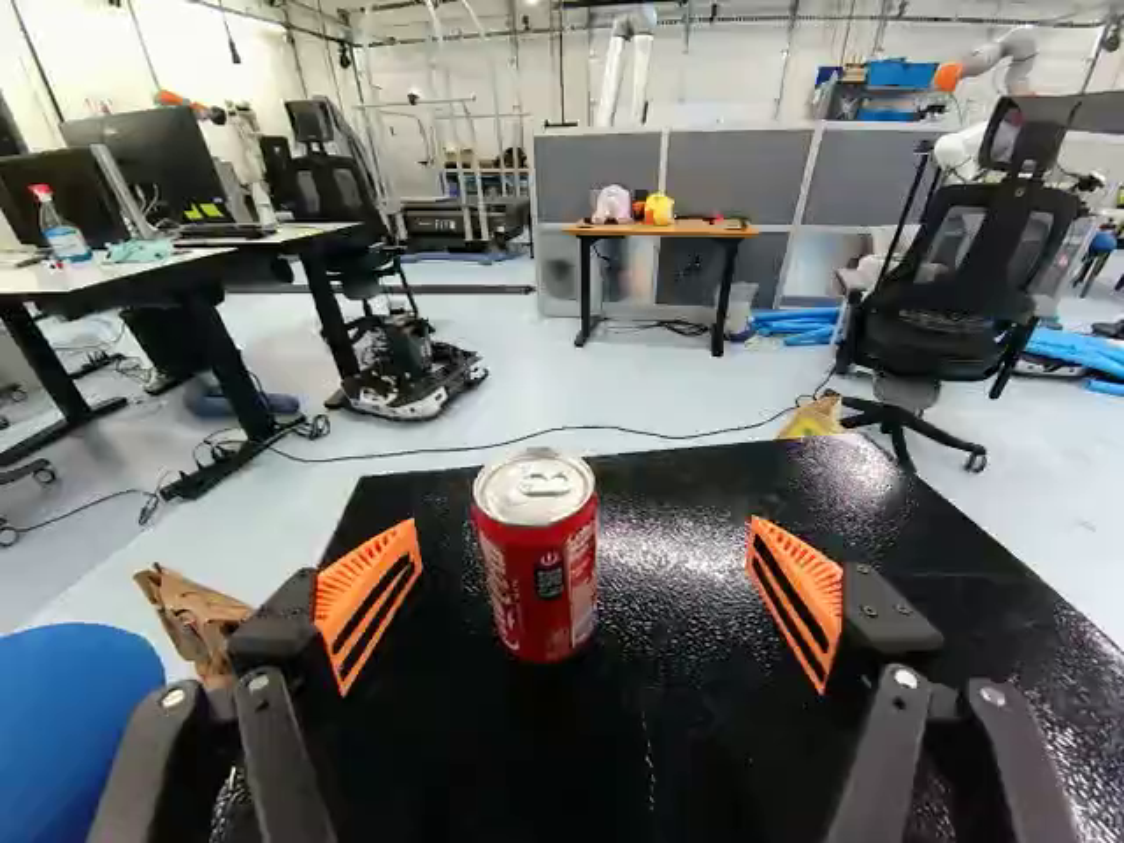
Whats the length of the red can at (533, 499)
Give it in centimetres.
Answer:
11.2 centimetres.
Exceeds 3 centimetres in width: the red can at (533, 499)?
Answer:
Yep.
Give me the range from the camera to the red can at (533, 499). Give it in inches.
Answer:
7.2 inches.
